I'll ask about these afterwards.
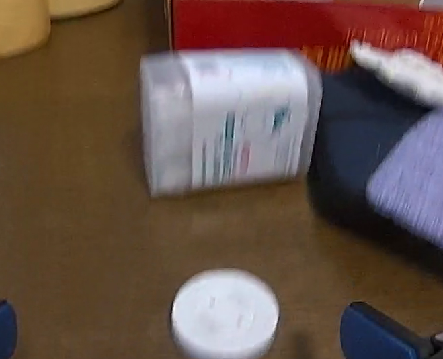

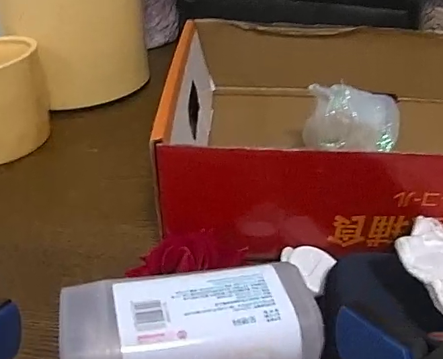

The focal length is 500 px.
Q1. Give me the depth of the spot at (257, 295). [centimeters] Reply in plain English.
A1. The spot at (257, 295) sits about 15.9 centimetres away.

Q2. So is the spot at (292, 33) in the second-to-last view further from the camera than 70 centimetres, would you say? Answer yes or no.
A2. no

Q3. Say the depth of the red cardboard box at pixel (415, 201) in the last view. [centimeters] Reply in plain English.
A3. 23.9 centimetres or so.

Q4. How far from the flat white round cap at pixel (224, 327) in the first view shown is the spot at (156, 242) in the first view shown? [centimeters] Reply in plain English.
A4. Looks like 6.3 centimetres.

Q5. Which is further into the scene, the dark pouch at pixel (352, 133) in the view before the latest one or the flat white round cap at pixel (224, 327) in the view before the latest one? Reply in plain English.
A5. The dark pouch is more distant.

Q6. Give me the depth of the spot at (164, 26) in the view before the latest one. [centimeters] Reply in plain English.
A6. Depth: 46.3 centimetres.

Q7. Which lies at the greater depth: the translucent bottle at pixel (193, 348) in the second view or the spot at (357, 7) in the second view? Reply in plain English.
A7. The farther one is the spot at (357, 7) in the second view.

